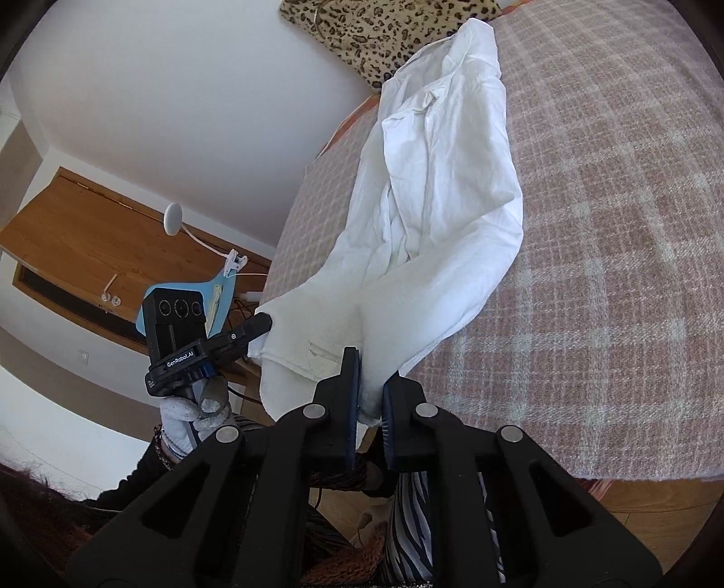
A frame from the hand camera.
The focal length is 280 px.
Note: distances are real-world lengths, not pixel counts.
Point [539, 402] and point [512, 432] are 8 centimetres apart.
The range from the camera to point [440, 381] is 19 centimetres.
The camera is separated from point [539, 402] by 12 centimetres.
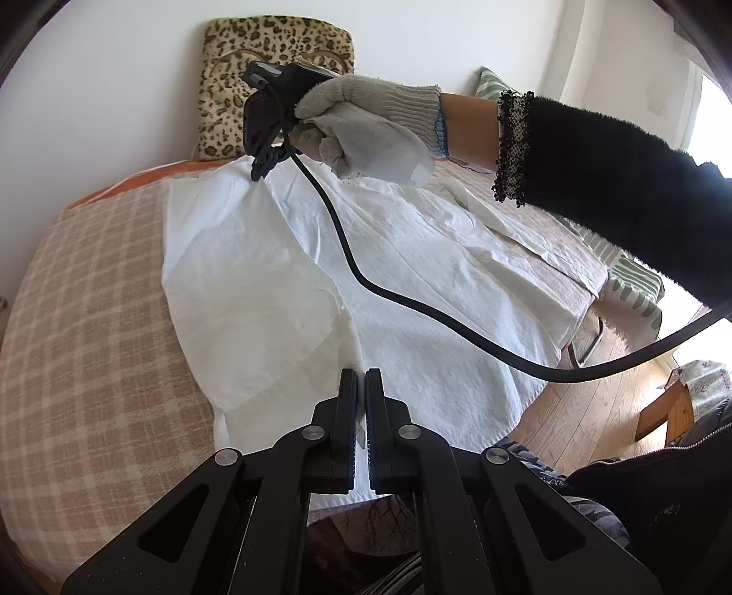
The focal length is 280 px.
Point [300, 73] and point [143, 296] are 26 centimetres apart.
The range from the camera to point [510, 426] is 20 centimetres.
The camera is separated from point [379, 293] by 27 centimetres.
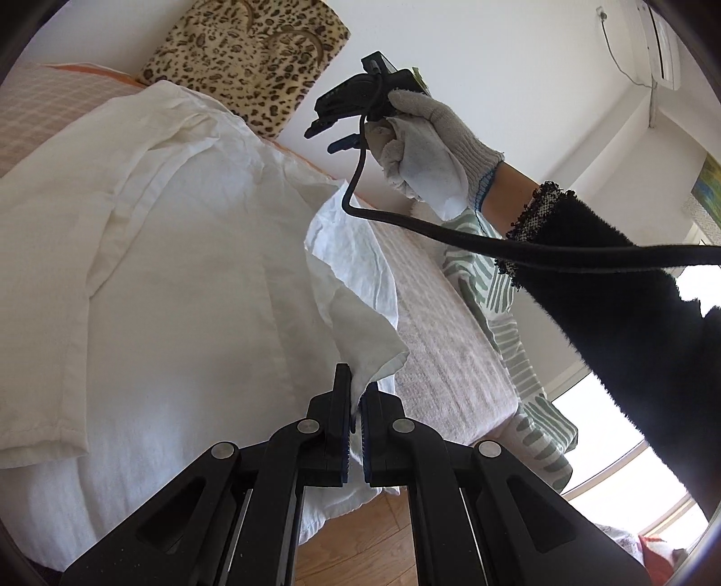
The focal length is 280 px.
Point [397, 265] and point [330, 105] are 28 centimetres apart.
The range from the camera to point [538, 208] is 18 centimetres.
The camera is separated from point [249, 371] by 13 centimetres.
